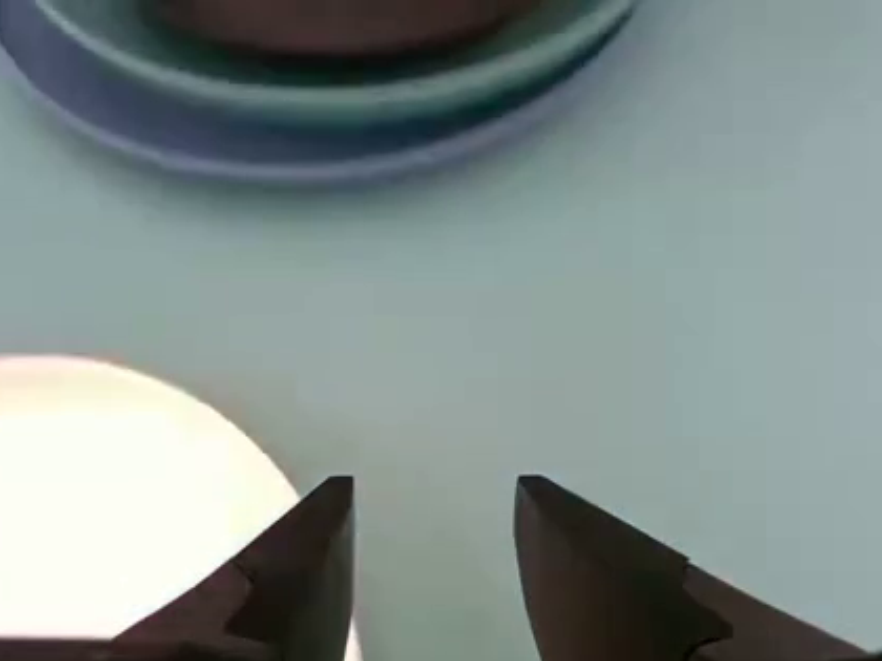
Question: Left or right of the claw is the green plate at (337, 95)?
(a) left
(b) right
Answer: (a) left

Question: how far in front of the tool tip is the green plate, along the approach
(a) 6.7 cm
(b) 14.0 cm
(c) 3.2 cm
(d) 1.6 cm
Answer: (b) 14.0 cm

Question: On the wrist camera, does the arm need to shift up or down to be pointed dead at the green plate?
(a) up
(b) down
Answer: (a) up

